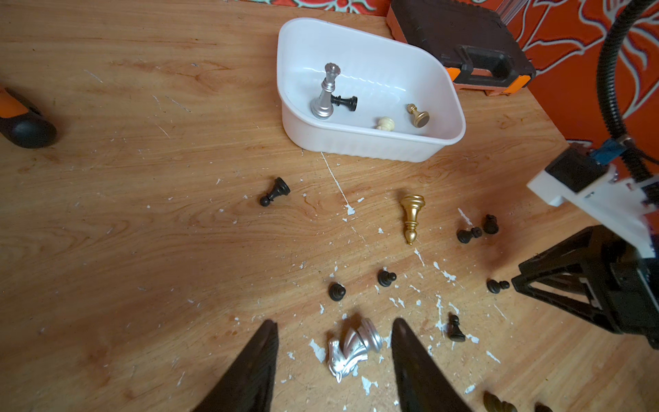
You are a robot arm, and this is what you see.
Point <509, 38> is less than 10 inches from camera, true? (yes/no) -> no
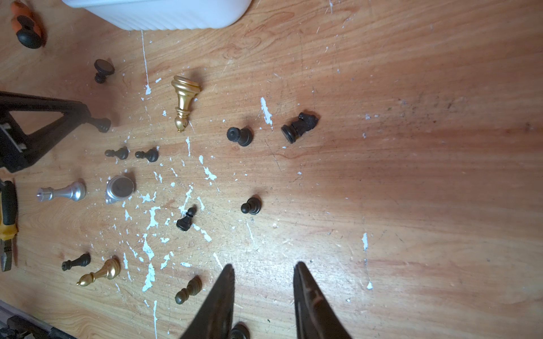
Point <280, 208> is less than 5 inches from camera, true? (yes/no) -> no
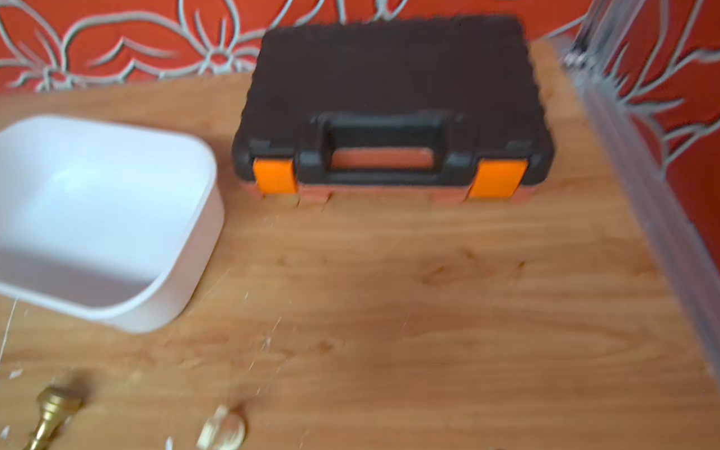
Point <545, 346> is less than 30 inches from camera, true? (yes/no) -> yes
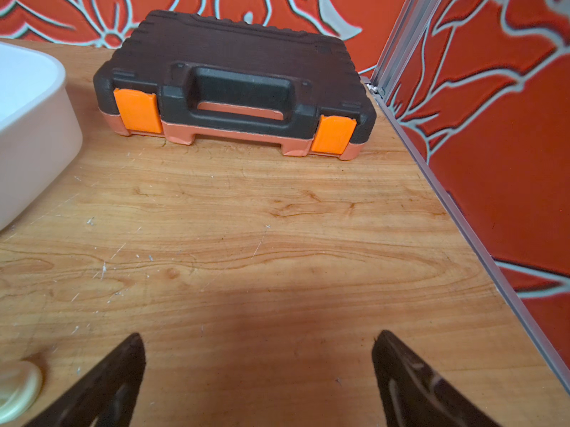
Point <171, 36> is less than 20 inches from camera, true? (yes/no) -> yes
